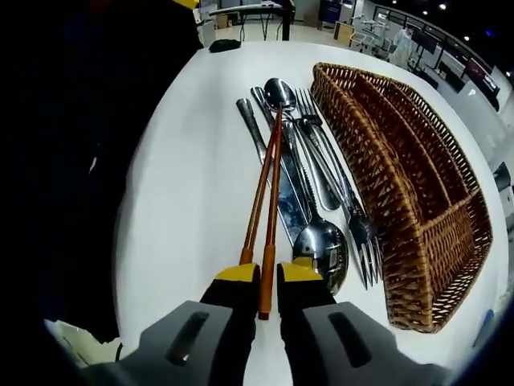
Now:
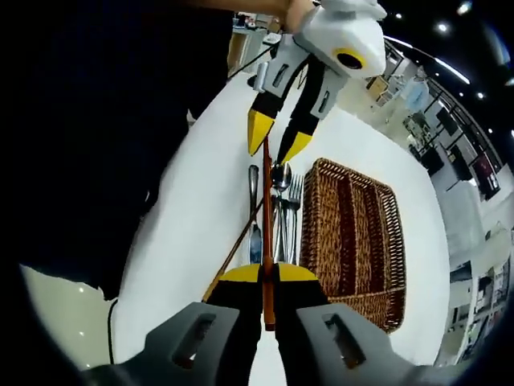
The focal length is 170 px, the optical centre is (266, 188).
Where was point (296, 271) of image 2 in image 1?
on the gripper
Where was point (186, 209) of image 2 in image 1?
[166, 177]
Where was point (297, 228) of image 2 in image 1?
[333, 146]
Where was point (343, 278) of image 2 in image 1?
[422, 194]
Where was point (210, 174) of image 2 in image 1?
[190, 127]
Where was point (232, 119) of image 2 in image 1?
[203, 78]
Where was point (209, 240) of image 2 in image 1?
[206, 205]
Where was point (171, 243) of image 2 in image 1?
[154, 231]
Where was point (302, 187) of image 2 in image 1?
[313, 101]
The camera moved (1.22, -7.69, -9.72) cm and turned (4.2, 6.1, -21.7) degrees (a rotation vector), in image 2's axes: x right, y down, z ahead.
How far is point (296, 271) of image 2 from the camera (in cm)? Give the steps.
In image 1: it moves with the camera, so can't triangulate
Depth by eye ≈ 9.3 cm
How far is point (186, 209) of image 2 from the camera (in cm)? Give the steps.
In image 1: (166, 177)
Lens distortion: too large to triangulate
Depth by eye ≈ 25.0 cm
